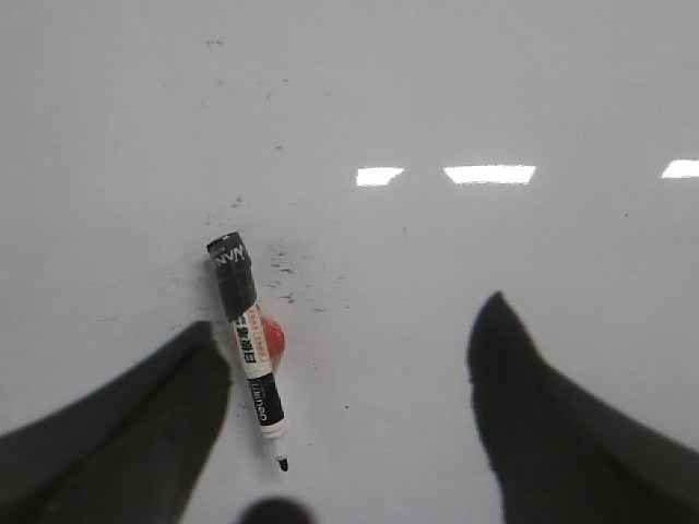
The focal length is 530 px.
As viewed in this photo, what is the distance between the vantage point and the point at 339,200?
1.073 feet

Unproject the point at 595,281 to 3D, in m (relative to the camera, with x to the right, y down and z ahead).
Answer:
(0.153, 0.027, 0.336)

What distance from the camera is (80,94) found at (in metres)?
0.315

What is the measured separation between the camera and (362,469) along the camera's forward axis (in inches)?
13.19

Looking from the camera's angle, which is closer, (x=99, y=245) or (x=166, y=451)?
(x=166, y=451)

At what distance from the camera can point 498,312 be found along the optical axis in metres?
0.108

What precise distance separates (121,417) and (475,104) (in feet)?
0.965

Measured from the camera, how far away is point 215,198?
1.059 ft

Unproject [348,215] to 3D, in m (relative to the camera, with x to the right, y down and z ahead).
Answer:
(-0.001, -0.014, 0.328)

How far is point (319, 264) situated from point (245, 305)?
0.177 feet

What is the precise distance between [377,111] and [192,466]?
25.9 centimetres

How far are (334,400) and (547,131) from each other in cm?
21.1

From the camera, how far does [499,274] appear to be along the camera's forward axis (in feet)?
1.095

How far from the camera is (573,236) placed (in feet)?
1.098

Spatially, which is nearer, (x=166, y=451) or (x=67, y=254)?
(x=166, y=451)

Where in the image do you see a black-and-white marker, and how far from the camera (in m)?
(249, 344), 0.299 m

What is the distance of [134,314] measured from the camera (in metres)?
0.321
